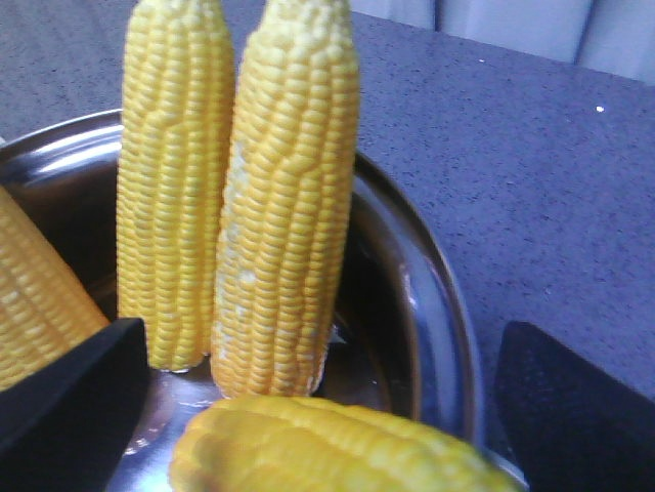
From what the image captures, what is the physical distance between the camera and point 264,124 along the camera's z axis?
16.0cm

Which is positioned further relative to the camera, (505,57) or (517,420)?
(505,57)

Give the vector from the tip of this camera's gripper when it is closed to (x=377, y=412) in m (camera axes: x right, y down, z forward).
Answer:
(0.012, 0.015, 0.005)

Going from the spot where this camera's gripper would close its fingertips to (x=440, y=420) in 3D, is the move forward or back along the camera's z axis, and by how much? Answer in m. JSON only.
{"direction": "forward", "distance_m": 0.024}

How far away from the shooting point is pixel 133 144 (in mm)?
190

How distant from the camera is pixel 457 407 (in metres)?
0.144

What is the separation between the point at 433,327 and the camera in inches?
6.44

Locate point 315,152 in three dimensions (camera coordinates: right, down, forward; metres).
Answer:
(-0.004, -0.025, 0.161)

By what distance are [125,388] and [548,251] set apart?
0.967ft

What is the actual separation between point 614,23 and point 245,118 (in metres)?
0.386

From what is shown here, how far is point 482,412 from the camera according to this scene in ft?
0.465

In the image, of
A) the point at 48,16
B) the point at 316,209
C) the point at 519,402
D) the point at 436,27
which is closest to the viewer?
the point at 519,402

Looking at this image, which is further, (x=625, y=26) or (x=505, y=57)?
(x=505, y=57)

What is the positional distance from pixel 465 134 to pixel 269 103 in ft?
0.932

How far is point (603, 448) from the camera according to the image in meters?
0.080

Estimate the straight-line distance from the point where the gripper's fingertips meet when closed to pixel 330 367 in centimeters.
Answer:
11.9

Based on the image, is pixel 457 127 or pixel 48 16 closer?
pixel 457 127

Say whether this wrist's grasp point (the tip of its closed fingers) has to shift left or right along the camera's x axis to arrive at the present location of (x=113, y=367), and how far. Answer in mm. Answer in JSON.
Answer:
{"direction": "left", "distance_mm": 42}

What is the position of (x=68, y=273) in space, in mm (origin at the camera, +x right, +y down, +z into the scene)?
(-107, 18, 210)

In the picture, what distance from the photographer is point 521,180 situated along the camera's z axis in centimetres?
37.4

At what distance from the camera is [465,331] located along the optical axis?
0.157 m

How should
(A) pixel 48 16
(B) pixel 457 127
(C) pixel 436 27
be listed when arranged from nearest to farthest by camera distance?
(B) pixel 457 127 → (C) pixel 436 27 → (A) pixel 48 16

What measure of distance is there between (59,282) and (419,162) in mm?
269

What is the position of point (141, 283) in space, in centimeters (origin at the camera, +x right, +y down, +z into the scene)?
(-7.6, 2.2, 20.7)

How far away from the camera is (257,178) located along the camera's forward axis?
0.168 metres

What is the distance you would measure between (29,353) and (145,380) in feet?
0.349
